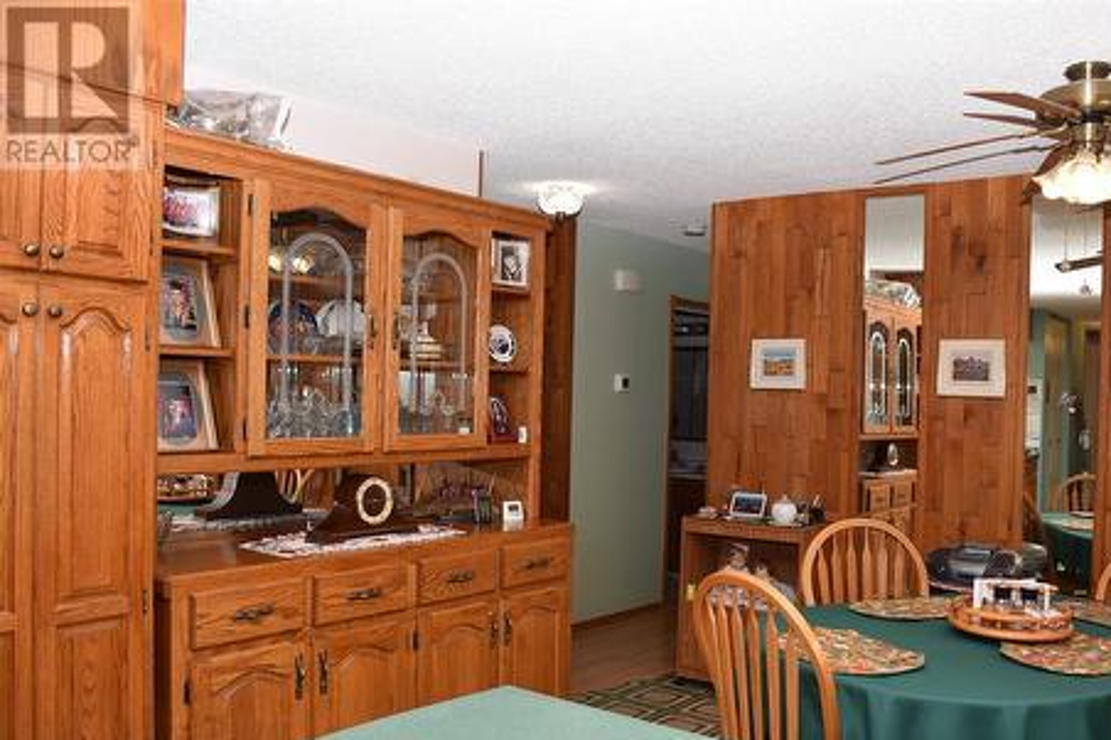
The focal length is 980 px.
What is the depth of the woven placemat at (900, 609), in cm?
287.7
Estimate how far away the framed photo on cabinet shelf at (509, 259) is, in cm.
384.6
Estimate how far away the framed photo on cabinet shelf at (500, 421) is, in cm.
387.9
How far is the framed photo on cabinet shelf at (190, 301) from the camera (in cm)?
295.3
